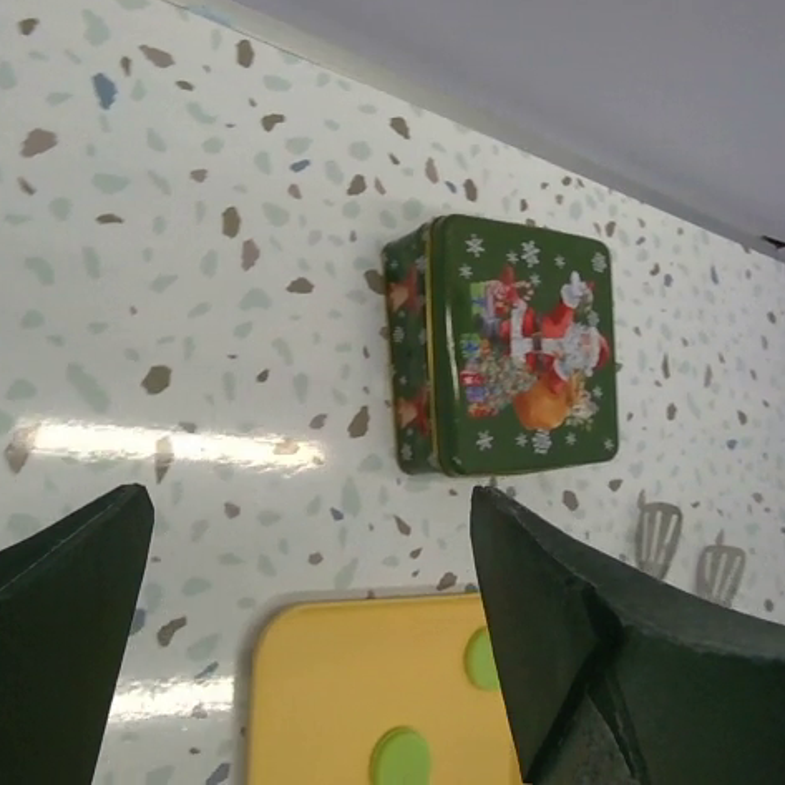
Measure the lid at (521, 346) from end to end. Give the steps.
True size ≈ 16.8 cm
Endpoints: (517, 225), (526, 471)
Size in pixels = √((526 - 517)² + (471 - 225)²) = 246 px
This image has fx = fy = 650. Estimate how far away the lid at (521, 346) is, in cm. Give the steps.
Depth = focal length × true size / size in pixels = 650 × 16.8 / 246 = 44.4 cm
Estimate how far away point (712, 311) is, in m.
0.692
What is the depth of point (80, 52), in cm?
37.1
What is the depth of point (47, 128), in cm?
35.7
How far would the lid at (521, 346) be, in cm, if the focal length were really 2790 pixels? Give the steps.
Depth = focal length × true size / size in pixels = 2790 × 16.8 / 246 = 190.5 cm
